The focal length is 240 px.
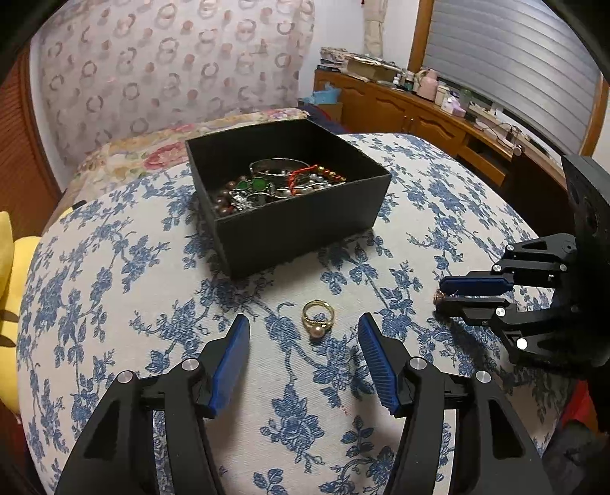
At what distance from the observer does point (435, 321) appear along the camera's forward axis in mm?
145

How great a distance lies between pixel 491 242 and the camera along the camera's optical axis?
21.4 centimetres

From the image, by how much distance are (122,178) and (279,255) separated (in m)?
0.956

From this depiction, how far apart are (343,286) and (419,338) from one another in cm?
6.5

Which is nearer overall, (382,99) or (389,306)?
(389,306)

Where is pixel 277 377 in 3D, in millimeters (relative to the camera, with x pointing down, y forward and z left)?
(71, 115, 15)

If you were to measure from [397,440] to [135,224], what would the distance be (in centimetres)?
26.9

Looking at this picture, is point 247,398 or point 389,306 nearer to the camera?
point 247,398

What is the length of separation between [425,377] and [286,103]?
2291 millimetres

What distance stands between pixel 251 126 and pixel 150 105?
187.9cm

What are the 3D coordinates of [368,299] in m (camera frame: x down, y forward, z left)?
(0.035, 0.154, -0.043)

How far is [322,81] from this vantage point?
5.733 ft

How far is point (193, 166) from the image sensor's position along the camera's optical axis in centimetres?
15.1

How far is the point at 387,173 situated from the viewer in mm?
161

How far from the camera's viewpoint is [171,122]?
4.898 ft

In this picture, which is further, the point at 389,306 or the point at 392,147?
the point at 392,147

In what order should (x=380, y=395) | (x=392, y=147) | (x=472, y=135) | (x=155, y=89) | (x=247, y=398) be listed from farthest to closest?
(x=155, y=89), (x=472, y=135), (x=392, y=147), (x=247, y=398), (x=380, y=395)

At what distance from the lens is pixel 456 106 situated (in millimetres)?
1020

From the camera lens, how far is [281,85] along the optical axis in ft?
5.664

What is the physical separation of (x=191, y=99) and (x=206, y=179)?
1.877 metres

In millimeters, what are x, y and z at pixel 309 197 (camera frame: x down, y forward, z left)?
(-28, 132, -2)

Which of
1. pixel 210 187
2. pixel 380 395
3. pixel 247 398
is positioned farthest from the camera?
pixel 210 187

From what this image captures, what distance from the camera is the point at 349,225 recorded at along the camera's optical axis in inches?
6.97
